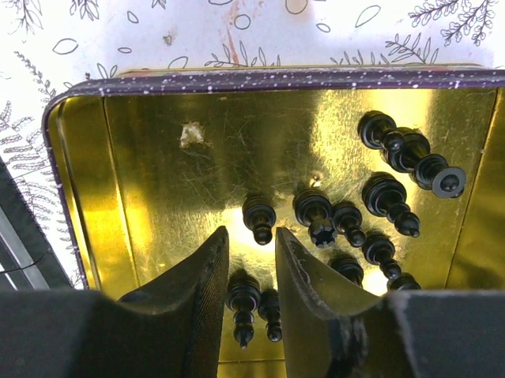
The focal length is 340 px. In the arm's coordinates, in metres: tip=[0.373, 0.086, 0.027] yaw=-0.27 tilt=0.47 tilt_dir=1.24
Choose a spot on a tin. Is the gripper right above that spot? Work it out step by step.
Tin: at (154, 157)
Where the gripper would land: (252, 233)
Offset right in the image ≈ -0.044 m
Offset up in the image ≈ 0.030 m
Image right, in the arm's axes = (cos(yaw), sin(yaw)) = (cos(-0.27), sin(-0.27)) = (0.964, -0.267)
Image up, in the arm's axes = (-sin(yaw), cos(yaw)) = (0.267, 0.964)
Move = offset right × image right + offset up × image up = -0.044 × (0.964, -0.267) + 0.030 × (0.267, 0.964) = (-0.034, 0.041) m
Goal = tip + move = (0.373, 0.086) + (-0.034, 0.041) = (0.339, 0.127) m
Length of the move = √((-0.034)² + 0.041²) = 0.053 m
Lined up (within 0.02 m)? 0.053 ≥ 0.02, so no
